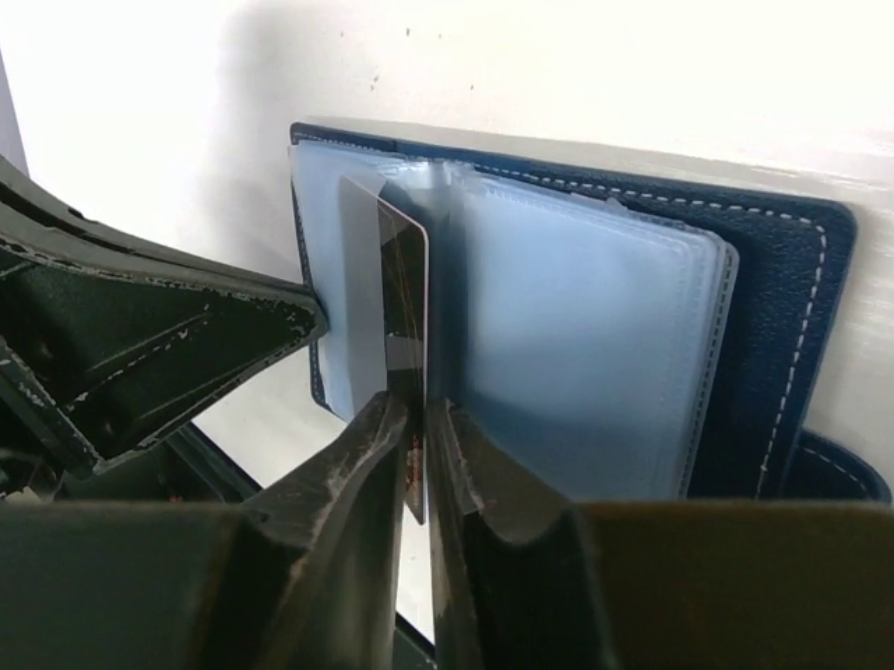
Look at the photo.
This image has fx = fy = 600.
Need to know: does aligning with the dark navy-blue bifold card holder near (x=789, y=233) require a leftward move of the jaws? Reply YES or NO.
NO
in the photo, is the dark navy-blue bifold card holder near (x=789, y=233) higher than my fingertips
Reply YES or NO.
YES
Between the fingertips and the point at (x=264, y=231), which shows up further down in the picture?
the fingertips
